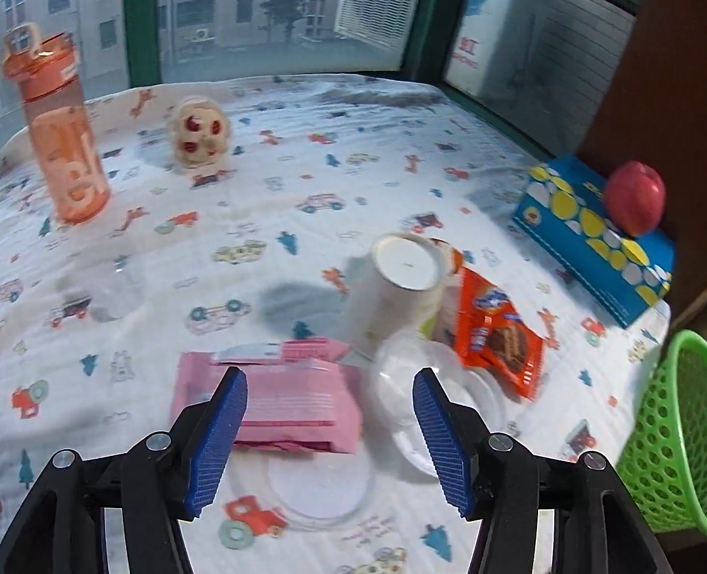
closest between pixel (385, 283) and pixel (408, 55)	Pixel (385, 283).
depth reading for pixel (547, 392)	26.6 cm.
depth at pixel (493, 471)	6.8 cm.
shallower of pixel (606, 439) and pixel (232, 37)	Pixel (606, 439).
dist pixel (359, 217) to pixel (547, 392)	26.2 cm.
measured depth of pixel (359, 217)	36.9 cm.
